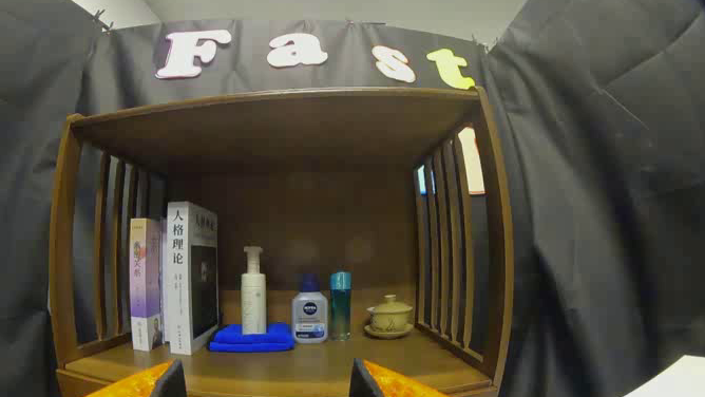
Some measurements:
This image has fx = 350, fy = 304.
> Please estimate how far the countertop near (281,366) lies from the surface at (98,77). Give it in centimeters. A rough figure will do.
Around 132 centimeters, point to point.
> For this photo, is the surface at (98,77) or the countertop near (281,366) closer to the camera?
The countertop near (281,366) sits closer.
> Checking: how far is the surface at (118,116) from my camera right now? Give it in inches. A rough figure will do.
Close to 14 inches.
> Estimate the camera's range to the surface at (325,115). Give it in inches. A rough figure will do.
I'd estimate 17 inches.
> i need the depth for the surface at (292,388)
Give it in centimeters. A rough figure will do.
Maybe 34 centimeters.
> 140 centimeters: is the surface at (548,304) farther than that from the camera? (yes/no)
no
